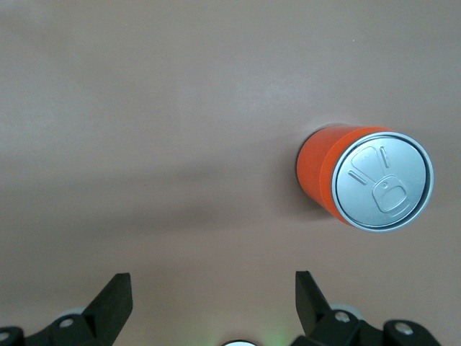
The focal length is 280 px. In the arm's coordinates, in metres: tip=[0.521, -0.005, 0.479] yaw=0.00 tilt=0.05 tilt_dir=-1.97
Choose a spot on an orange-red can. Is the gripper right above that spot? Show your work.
Orange-red can: at (364, 179)
Where the gripper would land: (229, 167)
Gap right in the picture ≈ 0.221 m
Gap up in the picture ≈ 0.003 m
Picture right, in the arm's axes = (cos(yaw), sin(yaw)) = (cos(0.00), sin(0.00)) = (1.000, 0.000)
Picture up, in the arm's axes = (-sin(yaw), cos(yaw)) = (0.000, 1.000)
Move = gap right * picture right + gap up * picture up = 0.221 * (1.000, 0.000) + 0.003 * (0.000, 1.000) = (0.221, 0.003) m
Target = tip + move = (0.521, -0.005) + (0.221, 0.003) = (0.742, -0.002) m
Length of the move = sqrt(0.221^2 + 0.003^2) = 0.221 m
Lined up (within 0.02 m)? 0.221 >= 0.02, so no
